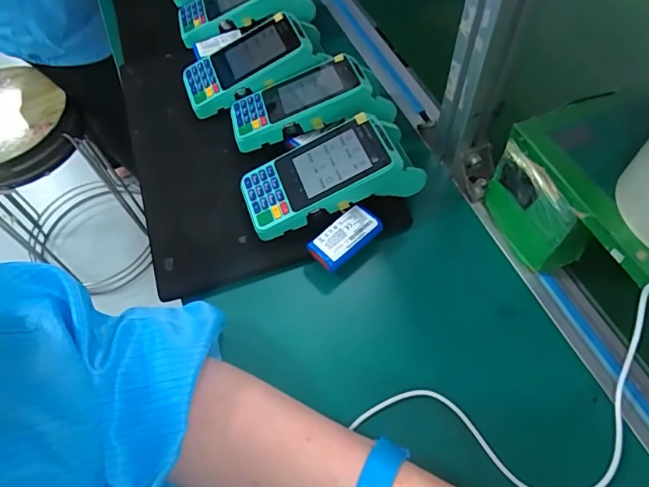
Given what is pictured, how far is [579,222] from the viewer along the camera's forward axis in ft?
1.194

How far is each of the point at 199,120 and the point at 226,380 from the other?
319 millimetres

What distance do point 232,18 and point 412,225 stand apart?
31.7 cm

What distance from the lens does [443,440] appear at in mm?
359

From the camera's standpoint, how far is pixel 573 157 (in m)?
0.358

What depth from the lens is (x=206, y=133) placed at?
1.701ft

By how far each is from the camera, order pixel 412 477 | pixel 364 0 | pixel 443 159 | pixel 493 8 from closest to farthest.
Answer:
pixel 412 477
pixel 493 8
pixel 443 159
pixel 364 0

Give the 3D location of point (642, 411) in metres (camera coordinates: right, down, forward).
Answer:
(0.247, 0.130, 0.363)

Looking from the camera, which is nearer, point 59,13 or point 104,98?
point 59,13

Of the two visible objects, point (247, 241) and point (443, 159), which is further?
point (443, 159)

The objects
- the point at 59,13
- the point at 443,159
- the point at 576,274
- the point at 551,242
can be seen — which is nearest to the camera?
the point at 551,242

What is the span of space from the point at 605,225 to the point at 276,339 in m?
0.272

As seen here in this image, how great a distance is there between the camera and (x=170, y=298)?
0.421 m

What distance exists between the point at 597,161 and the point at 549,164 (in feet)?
0.108

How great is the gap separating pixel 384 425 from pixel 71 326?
0.782ft

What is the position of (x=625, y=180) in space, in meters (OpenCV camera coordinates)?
(0.216, -0.045, 0.335)

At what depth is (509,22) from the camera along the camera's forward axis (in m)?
0.340

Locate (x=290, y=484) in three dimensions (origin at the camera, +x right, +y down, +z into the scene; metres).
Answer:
(-0.022, 0.157, 0.304)

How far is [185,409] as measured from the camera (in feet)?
0.969

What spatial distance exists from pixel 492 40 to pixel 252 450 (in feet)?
1.106

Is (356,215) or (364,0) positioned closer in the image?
(356,215)

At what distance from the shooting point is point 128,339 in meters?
0.325

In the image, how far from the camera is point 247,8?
533mm
